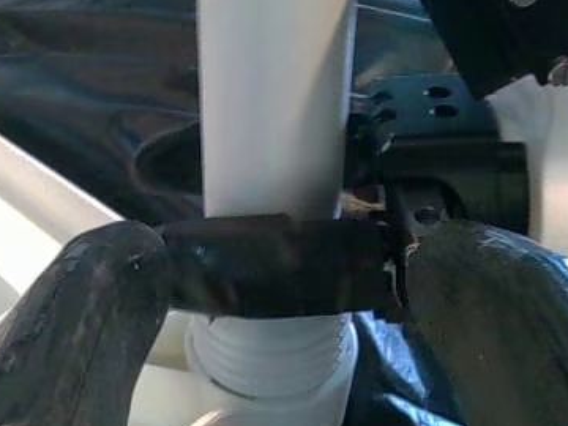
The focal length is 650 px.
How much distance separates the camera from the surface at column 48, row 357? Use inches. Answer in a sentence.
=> From the viewpoint of this photo, the surface at column 48, row 357 is 2.5 inches away.
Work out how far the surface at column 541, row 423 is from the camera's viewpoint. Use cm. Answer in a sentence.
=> Relative to the camera, the surface at column 541, row 423 sits at a depth of 6.8 centimetres.
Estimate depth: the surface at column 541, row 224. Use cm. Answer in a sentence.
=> The surface at column 541, row 224 appears at a camera distance of 15.3 centimetres.
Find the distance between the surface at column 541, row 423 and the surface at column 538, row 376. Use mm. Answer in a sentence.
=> The surface at column 541, row 423 and the surface at column 538, row 376 sit about 5 millimetres from each other.
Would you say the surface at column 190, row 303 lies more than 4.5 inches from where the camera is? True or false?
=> True.
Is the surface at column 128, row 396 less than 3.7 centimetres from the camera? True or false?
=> False.
